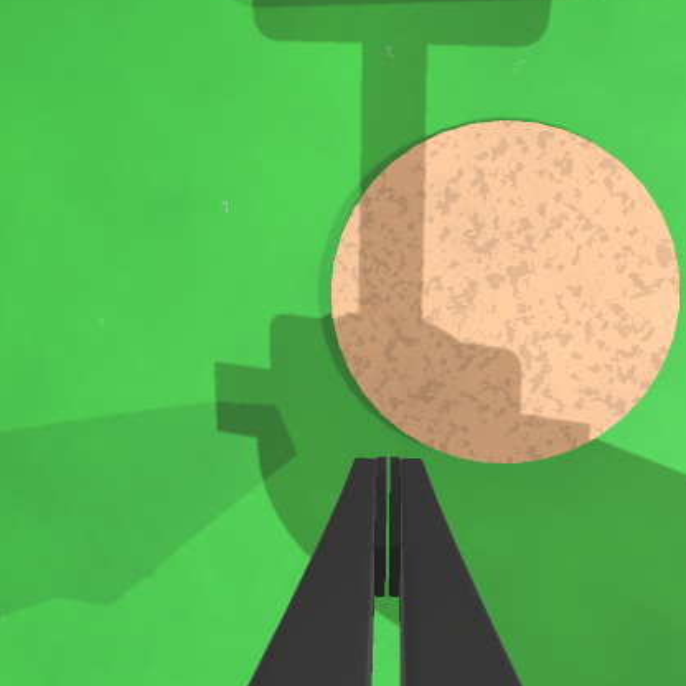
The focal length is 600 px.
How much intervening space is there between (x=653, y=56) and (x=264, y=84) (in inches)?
4.03

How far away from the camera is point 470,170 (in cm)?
15.2

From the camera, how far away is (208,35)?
17.4 cm

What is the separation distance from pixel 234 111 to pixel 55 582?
171 millimetres

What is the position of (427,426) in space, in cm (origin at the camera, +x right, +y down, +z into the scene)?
(2.4, 2.3, 16.4)

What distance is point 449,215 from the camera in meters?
0.155

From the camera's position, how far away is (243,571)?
193mm

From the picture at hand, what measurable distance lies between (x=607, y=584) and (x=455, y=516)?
4.4cm

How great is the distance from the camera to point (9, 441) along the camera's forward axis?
0.706 feet

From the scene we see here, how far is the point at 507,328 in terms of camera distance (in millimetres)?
154

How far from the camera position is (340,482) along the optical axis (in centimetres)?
17.9

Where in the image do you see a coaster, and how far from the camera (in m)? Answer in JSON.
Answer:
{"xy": [505, 292], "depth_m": 0.153}

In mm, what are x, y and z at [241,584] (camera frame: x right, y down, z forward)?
(-32, 77, 194)

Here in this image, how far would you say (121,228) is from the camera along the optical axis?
19.1 centimetres
